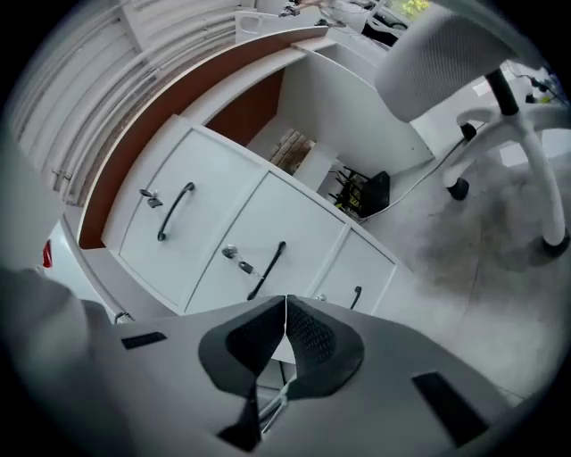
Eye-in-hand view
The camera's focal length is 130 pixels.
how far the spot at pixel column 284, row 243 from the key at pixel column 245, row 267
Roughly 71 millimetres in a straight line.
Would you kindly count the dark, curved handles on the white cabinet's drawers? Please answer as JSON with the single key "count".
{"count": 3}
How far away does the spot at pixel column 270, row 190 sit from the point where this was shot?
Estimated at 216 millimetres.
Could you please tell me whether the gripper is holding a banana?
No, it isn't.
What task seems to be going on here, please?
Possibly opening a cabinet drawer.
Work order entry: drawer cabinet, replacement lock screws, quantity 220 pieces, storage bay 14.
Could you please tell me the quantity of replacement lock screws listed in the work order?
The work order lists 220 pieces.
